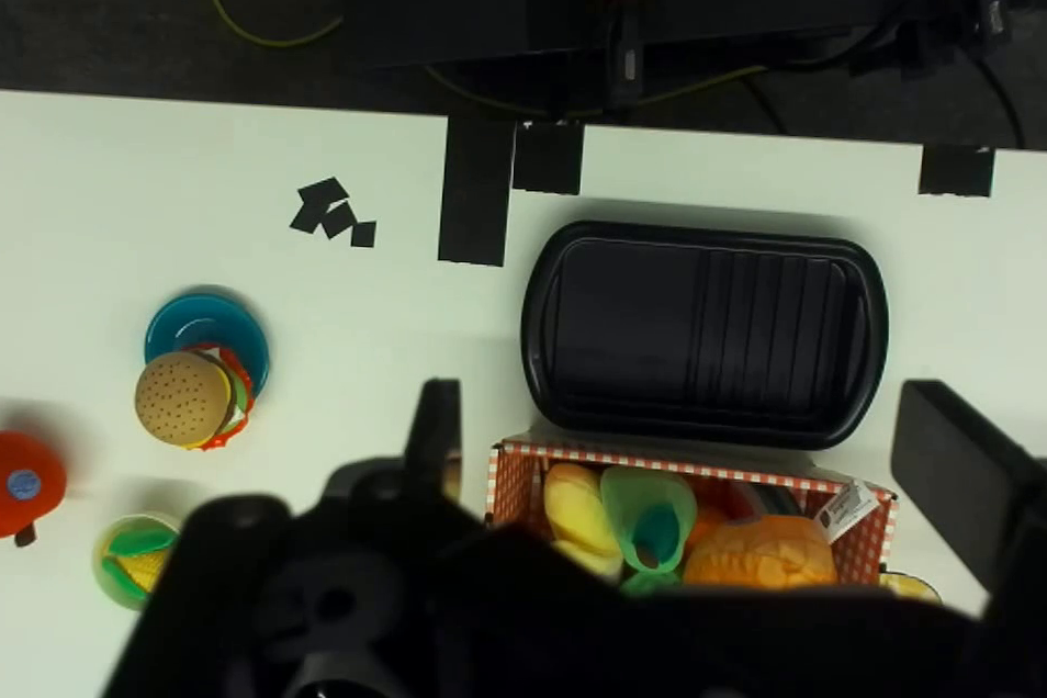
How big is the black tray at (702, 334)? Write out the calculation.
Real size ≈ 25.9 cm
Opposite edges: (521, 322), (885, 349)
Size in pixels = √((885 - 521)² + (349 - 322)²) = 365 px
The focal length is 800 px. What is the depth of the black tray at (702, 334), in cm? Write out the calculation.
Depth = focal length · real size / size in pixels = 800 · 25.9 / 365 = 56.8 cm
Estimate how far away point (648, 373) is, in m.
0.61
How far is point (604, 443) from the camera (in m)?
0.60
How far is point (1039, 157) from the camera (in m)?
0.57
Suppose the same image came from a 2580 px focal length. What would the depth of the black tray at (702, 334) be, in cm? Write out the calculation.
Depth = focal length · real size / size in pixels = 2580 · 25.9 / 365 = 183.1 cm
